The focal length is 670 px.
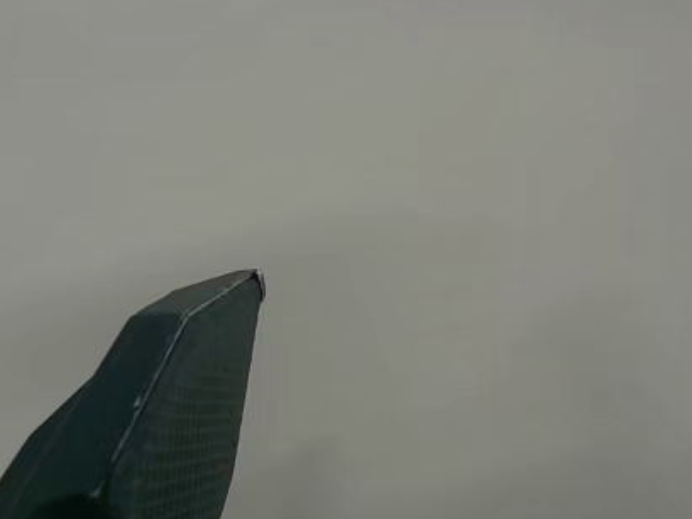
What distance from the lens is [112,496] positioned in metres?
0.058

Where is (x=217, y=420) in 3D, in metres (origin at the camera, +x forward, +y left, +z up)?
(0.081, 0.015, -0.019)

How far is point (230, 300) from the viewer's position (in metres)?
0.087

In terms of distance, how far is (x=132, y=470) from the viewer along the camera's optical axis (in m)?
0.061

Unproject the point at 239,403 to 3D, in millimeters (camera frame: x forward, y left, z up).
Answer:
(90, 14, -19)

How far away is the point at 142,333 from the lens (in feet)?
0.236

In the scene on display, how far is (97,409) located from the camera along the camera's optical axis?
0.064 m

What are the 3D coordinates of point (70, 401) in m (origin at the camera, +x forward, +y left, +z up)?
(0.066, 0.026, -0.013)

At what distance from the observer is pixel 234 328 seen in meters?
0.089

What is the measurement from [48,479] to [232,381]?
0.031m

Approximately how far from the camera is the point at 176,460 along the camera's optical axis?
0.227 ft

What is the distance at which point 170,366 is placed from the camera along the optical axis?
69 millimetres

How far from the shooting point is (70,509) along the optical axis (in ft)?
0.189
